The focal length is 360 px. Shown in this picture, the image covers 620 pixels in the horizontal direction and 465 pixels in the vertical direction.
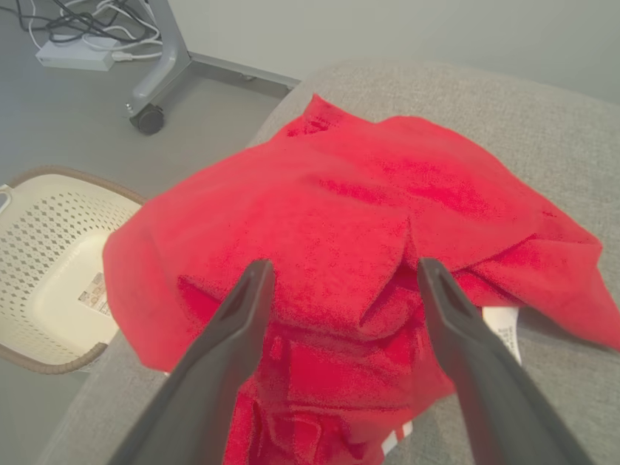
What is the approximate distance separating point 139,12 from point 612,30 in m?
1.10

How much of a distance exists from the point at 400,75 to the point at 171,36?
67.4 cm

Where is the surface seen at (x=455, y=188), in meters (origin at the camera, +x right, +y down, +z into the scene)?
(0.063, -0.019, 0.152)

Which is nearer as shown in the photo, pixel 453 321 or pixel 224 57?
pixel 453 321

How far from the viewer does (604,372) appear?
0.14 metres

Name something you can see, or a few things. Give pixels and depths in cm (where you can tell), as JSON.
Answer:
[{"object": "laundry basket", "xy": [4, 272], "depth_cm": 56.3}, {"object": "crumpled red garment", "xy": [395, 183]}]

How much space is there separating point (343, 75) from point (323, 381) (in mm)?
254

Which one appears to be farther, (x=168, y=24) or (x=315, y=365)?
(x=168, y=24)

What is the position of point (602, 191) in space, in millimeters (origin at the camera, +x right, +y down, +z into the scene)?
(175, -25, 196)

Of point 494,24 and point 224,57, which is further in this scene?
point 224,57

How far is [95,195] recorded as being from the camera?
57.1cm

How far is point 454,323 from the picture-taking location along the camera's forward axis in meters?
0.08

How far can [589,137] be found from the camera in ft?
0.73

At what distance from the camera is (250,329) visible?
0.08 m

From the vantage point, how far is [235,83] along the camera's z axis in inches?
34.40

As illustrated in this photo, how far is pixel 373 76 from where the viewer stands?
11.45 inches

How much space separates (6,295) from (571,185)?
2.367 feet

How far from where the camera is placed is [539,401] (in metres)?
0.06
